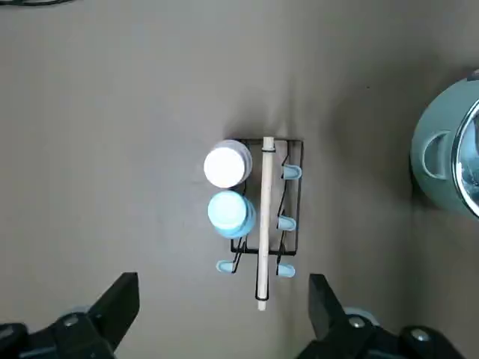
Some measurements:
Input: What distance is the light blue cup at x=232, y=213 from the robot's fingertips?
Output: 26.3 centimetres.
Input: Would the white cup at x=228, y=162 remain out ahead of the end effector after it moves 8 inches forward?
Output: Yes.
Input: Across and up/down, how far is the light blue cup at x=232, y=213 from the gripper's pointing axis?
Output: Left: 0.8 centimetres, down: 2.6 centimetres.
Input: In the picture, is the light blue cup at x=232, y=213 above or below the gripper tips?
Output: Above.
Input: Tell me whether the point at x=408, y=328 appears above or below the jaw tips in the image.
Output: Below.
